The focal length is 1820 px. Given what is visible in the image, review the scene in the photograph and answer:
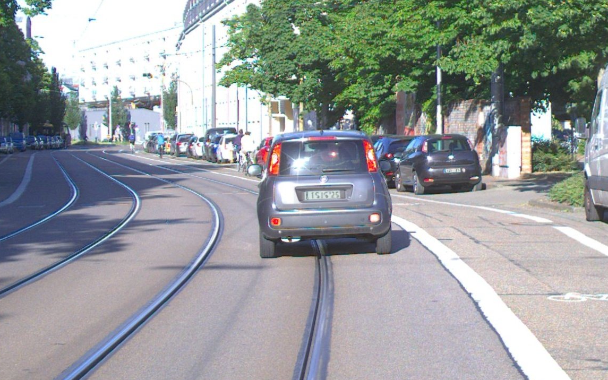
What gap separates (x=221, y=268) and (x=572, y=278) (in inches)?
167

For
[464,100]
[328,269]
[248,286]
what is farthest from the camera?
[464,100]

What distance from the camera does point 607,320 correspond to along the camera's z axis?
1421 cm

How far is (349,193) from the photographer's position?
831 inches

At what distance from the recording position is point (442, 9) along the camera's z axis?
53669 millimetres

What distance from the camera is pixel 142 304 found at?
53.0 ft

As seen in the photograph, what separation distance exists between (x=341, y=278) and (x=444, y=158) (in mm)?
25913

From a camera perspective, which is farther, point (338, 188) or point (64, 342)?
point (338, 188)

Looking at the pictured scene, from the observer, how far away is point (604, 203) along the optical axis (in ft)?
95.5

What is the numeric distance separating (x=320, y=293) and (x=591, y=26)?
1590 centimetres

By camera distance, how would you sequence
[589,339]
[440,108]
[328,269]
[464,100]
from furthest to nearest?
[440,108], [464,100], [328,269], [589,339]

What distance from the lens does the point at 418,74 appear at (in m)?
62.0

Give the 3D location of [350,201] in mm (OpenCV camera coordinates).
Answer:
(536, 131, 21118)

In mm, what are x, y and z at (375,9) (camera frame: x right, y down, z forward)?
(2781, -6951, 70469)

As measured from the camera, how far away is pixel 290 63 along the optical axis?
72584 millimetres

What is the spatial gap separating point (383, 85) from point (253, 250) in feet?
131

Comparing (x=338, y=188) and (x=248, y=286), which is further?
(x=338, y=188)

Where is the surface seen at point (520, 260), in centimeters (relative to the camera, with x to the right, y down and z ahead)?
(243, 79, 2042)

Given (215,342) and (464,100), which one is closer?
(215,342)

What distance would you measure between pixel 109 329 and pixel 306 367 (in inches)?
106

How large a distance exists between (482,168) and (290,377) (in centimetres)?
3381

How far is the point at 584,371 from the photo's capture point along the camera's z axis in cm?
1140

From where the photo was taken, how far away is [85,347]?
13.1m
